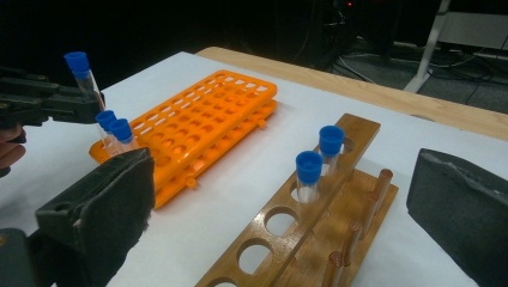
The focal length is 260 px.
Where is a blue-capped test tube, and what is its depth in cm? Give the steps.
Pixel: (309, 160)
Edges: (297, 176), (319, 176)
Apparent span = 319 - 297 = 22 px
Real span ~ 1.3 cm
Distance from the camera = focal length * real span / apparent span = 260 * 1.3 / 22 = 15.4 cm
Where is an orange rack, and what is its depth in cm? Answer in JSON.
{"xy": [189, 129], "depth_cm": 32.6}
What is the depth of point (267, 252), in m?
0.24
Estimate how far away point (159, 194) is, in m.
0.29
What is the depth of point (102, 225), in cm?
6.1
